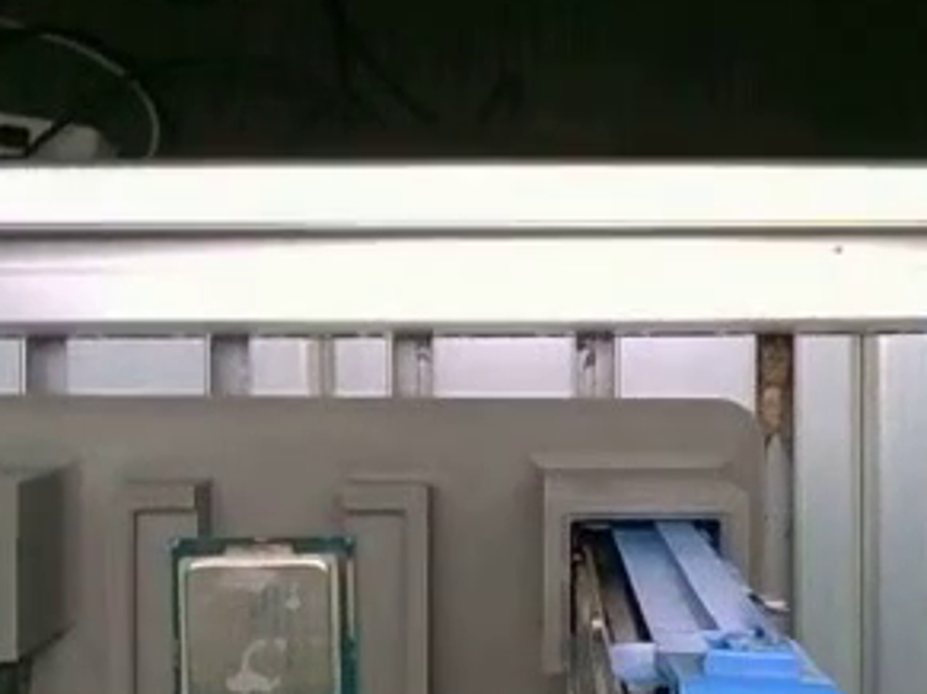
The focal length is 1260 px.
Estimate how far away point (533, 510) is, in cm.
26.6
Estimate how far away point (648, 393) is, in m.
0.275
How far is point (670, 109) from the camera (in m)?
1.096
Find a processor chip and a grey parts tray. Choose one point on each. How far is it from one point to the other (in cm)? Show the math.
Processor chip: pixel (262, 609), depth ≈ 25.3 cm
Grey parts tray: pixel (453, 498), depth ≈ 26.5 cm
Difference across the image ≈ 4.2 cm
Depth difference = 26.5 - 25.3 = 1.2 cm
Distance = √(difference across the image² + depth difference²) = √(4.2² + 1.2²) = 4.4 cm
